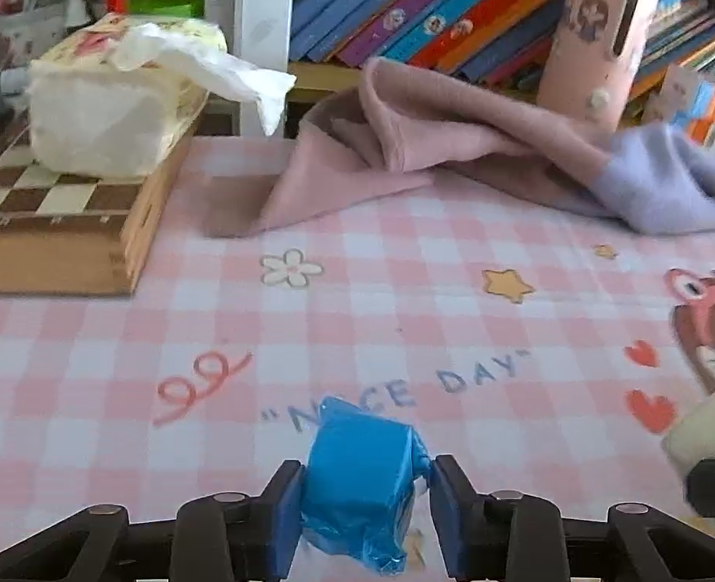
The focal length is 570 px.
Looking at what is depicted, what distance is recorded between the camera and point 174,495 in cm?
23.1

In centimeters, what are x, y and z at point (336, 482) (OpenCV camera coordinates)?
(-0.5, 4.2, 12.2)

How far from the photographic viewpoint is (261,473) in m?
0.246

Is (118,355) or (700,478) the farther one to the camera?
(118,355)

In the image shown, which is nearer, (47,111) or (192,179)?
(47,111)

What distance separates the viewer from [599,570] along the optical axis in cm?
8.5

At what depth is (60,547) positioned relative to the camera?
78 mm

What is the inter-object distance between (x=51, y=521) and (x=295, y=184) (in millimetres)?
253

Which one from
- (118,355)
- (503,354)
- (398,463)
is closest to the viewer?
(398,463)

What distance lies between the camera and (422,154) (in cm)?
40.0

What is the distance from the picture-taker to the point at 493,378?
30.6 cm

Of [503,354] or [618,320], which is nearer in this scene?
[503,354]

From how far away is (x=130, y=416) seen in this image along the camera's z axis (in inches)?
10.22

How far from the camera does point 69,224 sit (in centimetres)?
29.0

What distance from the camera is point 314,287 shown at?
0.345m

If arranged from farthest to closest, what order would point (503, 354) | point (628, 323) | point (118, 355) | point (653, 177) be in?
point (653, 177)
point (628, 323)
point (503, 354)
point (118, 355)

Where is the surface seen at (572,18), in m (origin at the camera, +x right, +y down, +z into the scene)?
(0.189, -0.246, 0.448)

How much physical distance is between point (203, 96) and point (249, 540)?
1.005ft

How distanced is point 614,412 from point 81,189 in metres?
0.338

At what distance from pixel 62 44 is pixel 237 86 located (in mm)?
128

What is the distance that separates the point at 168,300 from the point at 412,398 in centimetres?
15.1

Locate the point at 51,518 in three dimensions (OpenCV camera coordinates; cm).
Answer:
(-13.6, 9.7, 21.2)

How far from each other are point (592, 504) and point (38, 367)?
29.4 centimetres
